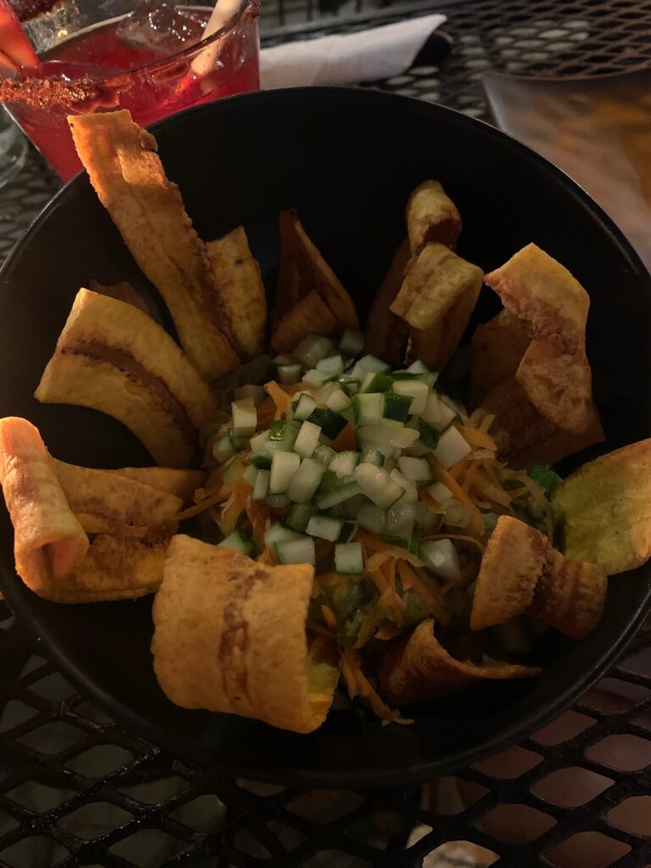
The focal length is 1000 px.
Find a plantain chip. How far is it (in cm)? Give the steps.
Pixel: (239, 637)
Edge pixels: (168, 553), (319, 724)
Apparent size = √((319 − 168)² + (724 − 553)²) = 228 px
True size ≈ 5.6 cm
Distance from the camera = focal length × true size ÷ apparent size = 1000 × 5.6 ÷ 228 = 24.6 cm
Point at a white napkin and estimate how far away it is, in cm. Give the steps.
Pixel: (347, 55)
Edge pixels: (260, 74), (444, 20)
Apparent size = √((444 − 260)² + (74 − 20)²) = 192 px
True size ≈ 8.9 cm
Distance from the camera = focal length × true size ÷ apparent size = 1000 × 8.9 ÷ 192 = 46.4 cm
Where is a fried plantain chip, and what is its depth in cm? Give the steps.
Pixel: (157, 236)
Edge pixels: (95, 115), (227, 370)
Apparent size = √((227 − 95)² + (370 − 115)²) = 287 px
True size ≈ 9.0 cm
Distance from the camera = focal length × true size ÷ apparent size = 1000 × 9.0 ÷ 287 = 31.4 cm
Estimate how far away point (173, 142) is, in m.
0.314
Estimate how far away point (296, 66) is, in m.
0.458
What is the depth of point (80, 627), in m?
0.272
